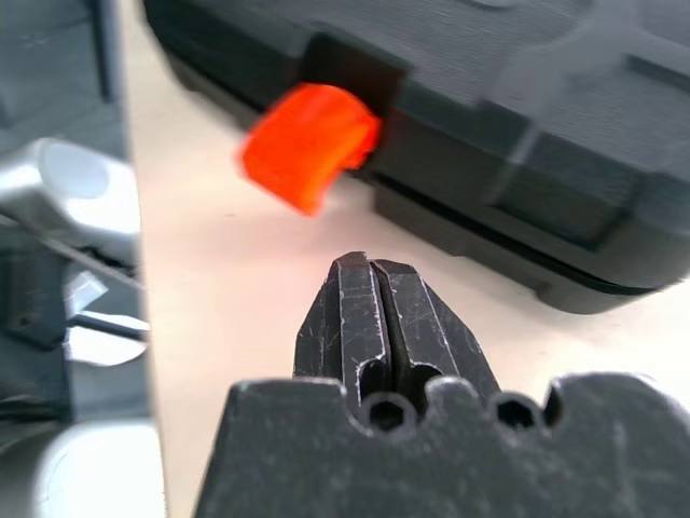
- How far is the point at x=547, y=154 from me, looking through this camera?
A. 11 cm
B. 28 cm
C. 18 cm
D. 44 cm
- A
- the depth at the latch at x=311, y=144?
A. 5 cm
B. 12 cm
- B
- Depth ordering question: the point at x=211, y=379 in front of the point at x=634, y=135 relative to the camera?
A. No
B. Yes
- A
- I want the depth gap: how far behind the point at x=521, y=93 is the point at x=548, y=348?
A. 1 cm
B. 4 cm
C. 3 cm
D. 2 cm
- B
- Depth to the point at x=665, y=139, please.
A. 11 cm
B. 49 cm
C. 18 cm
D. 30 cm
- A
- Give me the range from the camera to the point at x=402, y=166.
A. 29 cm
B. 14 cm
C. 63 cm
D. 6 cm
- B
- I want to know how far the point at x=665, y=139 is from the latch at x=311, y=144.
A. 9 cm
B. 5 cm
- A
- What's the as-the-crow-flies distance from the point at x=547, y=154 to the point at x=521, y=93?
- 2 cm
